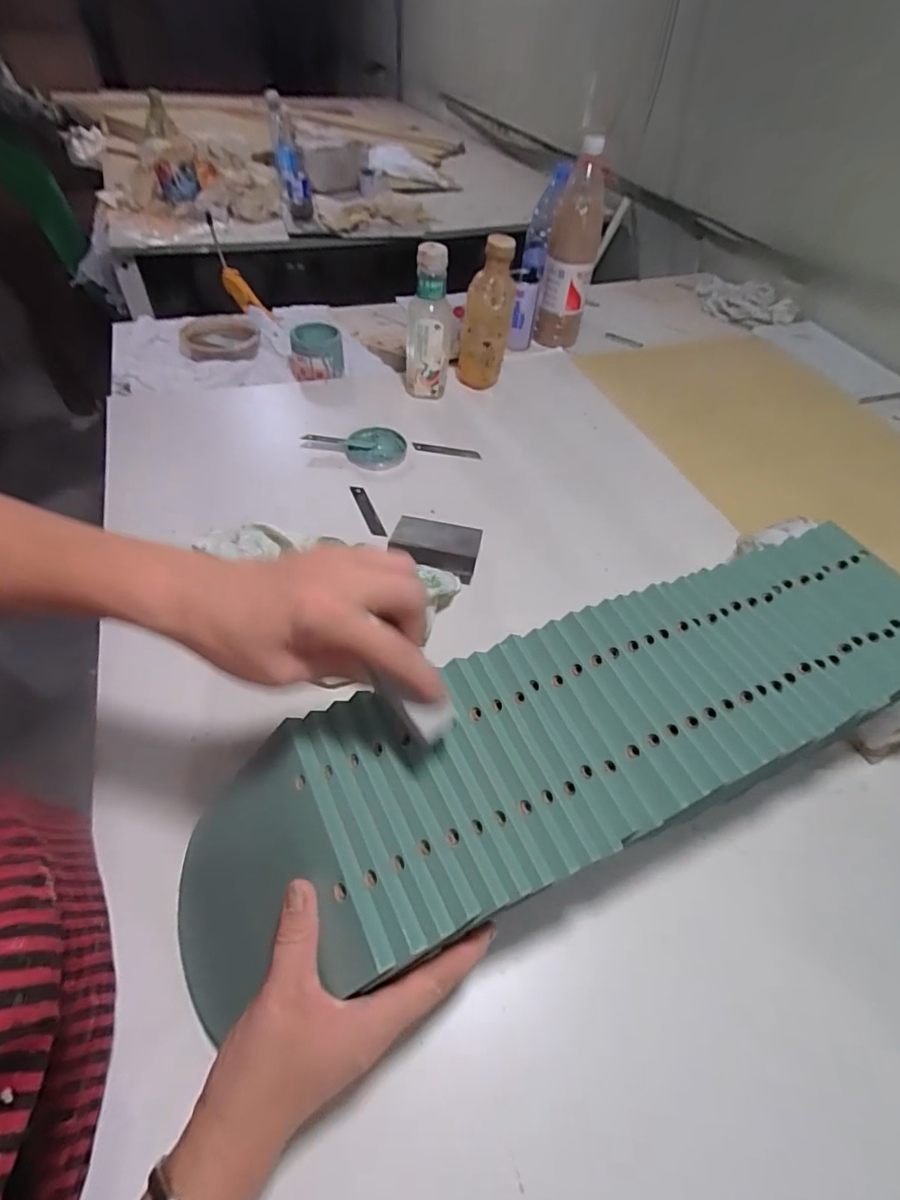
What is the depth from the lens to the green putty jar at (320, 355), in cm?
84.5
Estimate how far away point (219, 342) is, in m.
0.883
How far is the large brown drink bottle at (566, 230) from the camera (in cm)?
91.2
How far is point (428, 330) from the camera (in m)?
0.744
